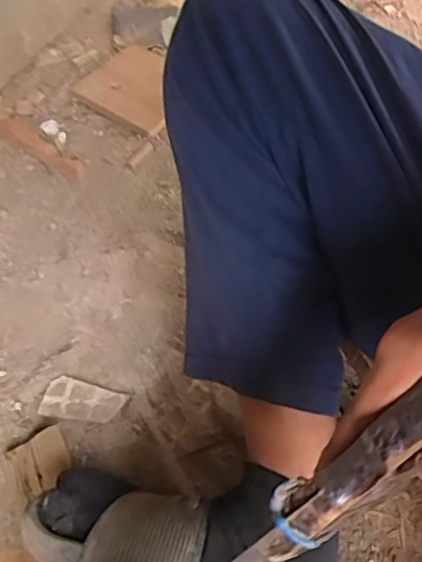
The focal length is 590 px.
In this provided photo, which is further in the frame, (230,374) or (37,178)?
(37,178)

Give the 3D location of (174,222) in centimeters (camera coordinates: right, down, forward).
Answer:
(-4.2, -6.8, 70.7)

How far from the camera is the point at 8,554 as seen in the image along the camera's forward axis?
1.648 ft

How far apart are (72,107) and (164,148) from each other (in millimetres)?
148

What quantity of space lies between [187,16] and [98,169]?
0.376 metres

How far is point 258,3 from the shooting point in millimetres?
362

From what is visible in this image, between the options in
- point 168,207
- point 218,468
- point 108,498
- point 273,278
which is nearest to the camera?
point 273,278

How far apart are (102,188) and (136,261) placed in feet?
0.397

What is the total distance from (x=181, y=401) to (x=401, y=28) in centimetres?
68.1

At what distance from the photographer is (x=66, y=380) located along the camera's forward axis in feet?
1.924

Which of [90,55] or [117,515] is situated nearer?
[117,515]

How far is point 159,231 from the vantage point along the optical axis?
701 millimetres

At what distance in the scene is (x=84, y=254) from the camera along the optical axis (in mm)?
685

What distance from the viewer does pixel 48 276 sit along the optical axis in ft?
2.187

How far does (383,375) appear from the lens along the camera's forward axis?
0.783 ft

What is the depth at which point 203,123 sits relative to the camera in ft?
1.307

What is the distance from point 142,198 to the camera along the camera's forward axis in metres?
0.733

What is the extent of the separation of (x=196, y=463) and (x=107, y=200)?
0.345m

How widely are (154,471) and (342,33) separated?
0.397m

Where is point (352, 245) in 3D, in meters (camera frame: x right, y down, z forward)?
(0.094, -0.023, 0.382)

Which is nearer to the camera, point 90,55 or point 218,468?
point 218,468

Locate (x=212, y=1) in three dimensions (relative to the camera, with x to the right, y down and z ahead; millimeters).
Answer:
(2, -172, 374)

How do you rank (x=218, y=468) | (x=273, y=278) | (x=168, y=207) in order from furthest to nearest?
(x=168, y=207)
(x=218, y=468)
(x=273, y=278)
